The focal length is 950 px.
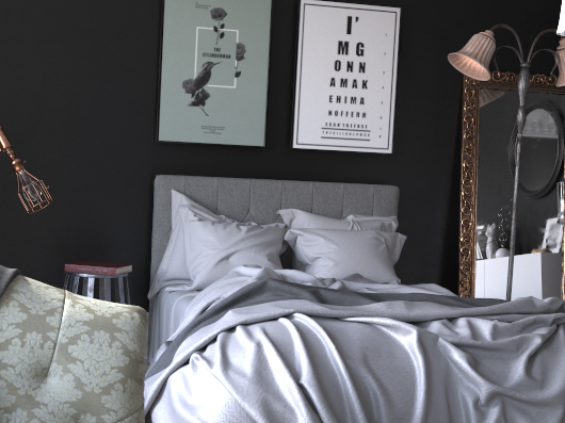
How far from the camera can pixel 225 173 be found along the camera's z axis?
264 inches

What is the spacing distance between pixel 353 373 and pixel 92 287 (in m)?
2.21

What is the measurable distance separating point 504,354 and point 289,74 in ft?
10.1

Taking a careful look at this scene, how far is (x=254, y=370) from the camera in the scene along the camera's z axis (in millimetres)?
3985

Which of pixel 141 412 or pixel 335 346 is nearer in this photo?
pixel 141 412

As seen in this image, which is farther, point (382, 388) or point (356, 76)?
point (356, 76)

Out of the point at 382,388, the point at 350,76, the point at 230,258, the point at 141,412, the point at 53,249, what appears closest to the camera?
the point at 141,412

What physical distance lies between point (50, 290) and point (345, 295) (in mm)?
2342

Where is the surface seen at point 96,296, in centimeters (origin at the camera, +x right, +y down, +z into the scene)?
(-129, 59, 648)

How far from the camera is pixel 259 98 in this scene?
22.0 ft

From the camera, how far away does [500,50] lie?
7.27 metres

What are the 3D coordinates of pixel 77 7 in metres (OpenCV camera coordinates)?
(-1.39, -1.38, 6.34)

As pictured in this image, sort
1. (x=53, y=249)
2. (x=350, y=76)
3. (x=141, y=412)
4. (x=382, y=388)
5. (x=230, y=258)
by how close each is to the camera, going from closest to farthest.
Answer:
(x=141, y=412), (x=382, y=388), (x=230, y=258), (x=53, y=249), (x=350, y=76)

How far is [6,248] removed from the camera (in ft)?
20.6

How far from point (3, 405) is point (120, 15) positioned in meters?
4.49

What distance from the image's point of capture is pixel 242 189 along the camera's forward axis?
6.58 meters

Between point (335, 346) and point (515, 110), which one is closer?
point (335, 346)

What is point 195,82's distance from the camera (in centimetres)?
656

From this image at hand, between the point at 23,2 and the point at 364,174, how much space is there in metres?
2.69

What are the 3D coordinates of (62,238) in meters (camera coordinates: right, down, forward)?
(-1.51, 0.18, 6.39)

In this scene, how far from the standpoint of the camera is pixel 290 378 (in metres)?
3.92

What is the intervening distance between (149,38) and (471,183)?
2.59m

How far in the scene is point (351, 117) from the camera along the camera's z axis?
690 cm
